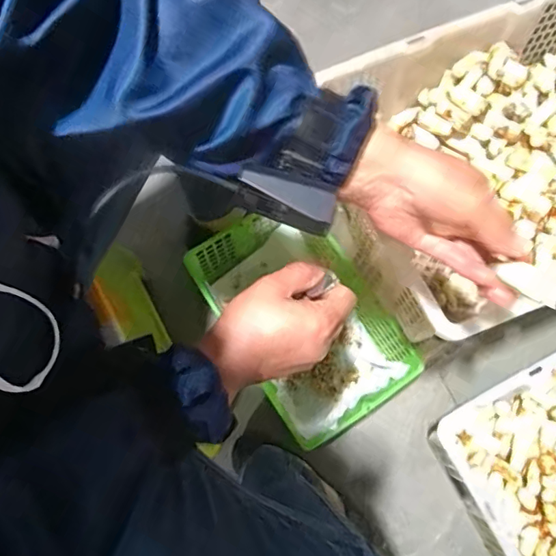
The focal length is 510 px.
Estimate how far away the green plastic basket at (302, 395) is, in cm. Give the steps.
Endpoints: (240, 220), (369, 414)
Real size ≈ 36.9 cm
Apparent size = sqrt((369 - 240)^2 + (414 - 220)^2) = 233 px
Depth = focal length * real size / apparent size = 510 * 36.9 / 233 = 80.8 cm
